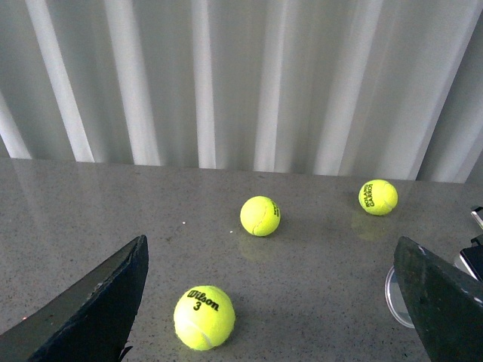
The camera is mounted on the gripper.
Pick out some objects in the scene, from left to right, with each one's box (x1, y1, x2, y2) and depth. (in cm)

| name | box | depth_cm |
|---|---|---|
| yellow tennis ball | [174, 286, 235, 351] | 31.5 |
| yellow tennis ball | [240, 196, 281, 236] | 48.2 |
| yellow tennis ball | [358, 179, 398, 216] | 55.6 |

